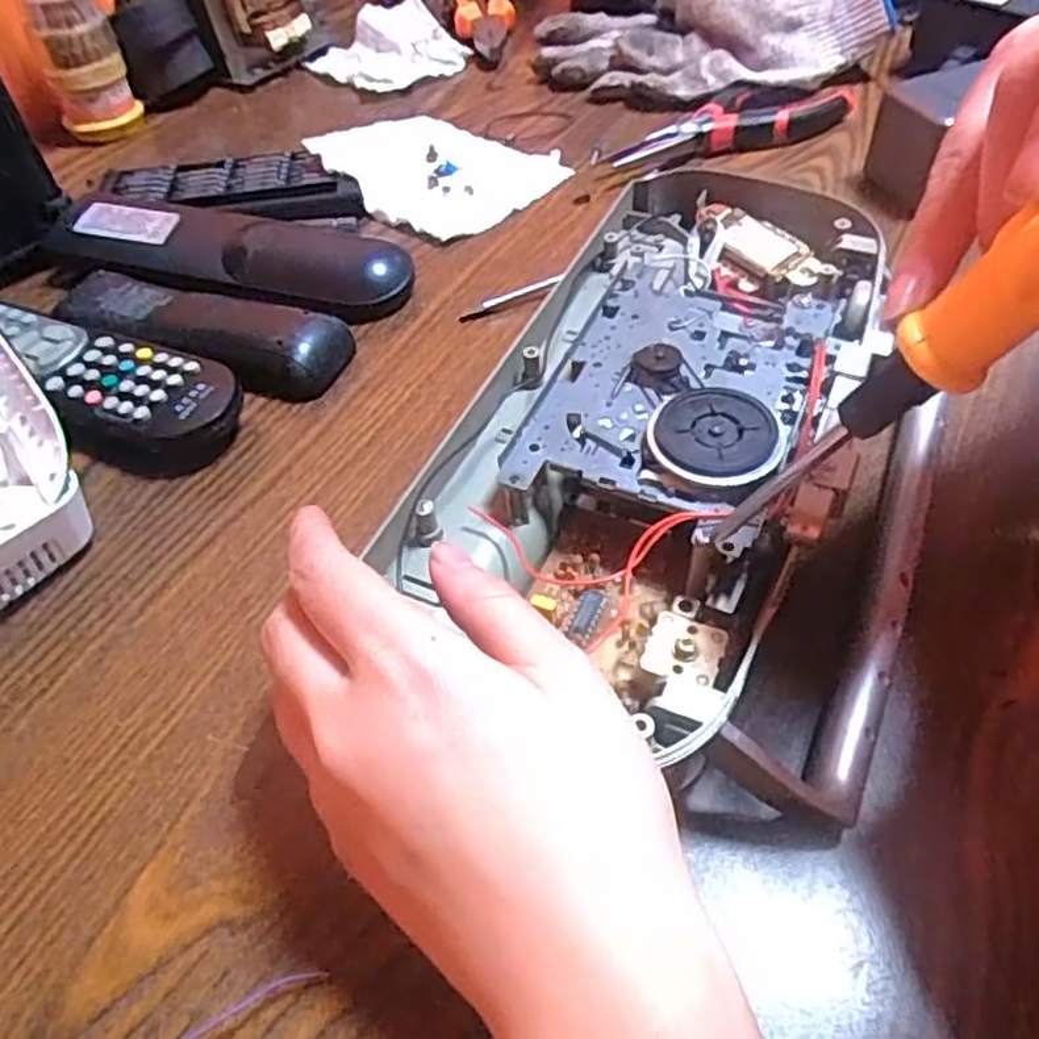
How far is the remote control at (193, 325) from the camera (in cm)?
38.9
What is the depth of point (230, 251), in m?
0.41
